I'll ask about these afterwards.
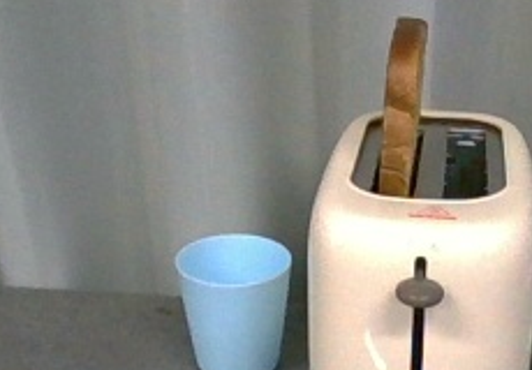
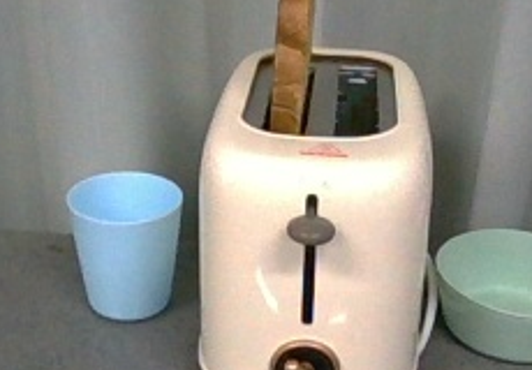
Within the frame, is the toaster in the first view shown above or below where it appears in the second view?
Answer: Below.
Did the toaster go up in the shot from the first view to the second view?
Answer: Yes.
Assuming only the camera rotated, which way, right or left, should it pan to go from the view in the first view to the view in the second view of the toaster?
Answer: Right.
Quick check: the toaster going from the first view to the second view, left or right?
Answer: Left.
